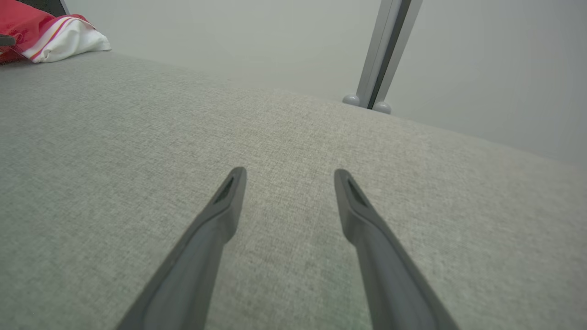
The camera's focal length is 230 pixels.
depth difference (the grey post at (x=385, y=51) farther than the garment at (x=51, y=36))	15.7 cm
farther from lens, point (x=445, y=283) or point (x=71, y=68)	point (x=71, y=68)
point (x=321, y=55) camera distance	48.0 cm
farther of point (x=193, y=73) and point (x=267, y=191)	point (x=193, y=73)
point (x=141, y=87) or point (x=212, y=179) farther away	point (x=141, y=87)
